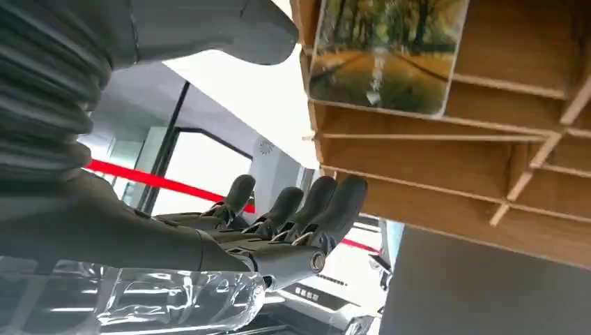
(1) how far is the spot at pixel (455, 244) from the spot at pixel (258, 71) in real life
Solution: Around 26.5 cm.
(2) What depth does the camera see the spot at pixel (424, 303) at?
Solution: Around 25.9 cm.
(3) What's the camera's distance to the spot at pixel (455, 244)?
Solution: Around 27.0 cm.
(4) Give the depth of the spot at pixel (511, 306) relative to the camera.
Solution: Around 23.6 cm.
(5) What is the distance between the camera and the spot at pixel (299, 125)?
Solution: Around 49.1 cm.
